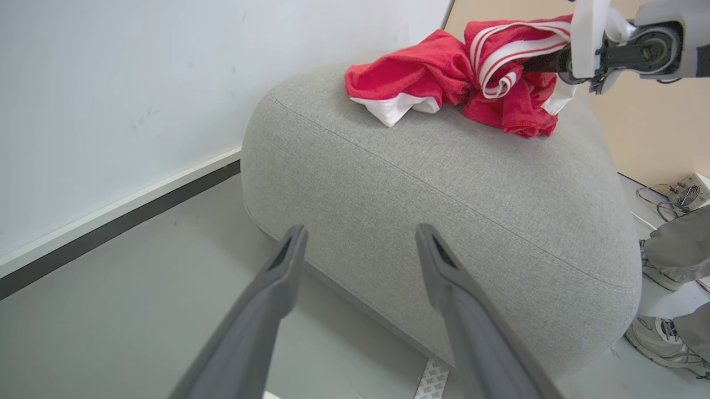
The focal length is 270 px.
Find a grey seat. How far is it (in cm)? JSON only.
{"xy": [444, 182], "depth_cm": 30.1}
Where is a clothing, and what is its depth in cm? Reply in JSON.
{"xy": [444, 77], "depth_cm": 30.0}
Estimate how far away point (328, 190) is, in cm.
34.2
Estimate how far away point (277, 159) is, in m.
0.365
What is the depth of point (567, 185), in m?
0.314
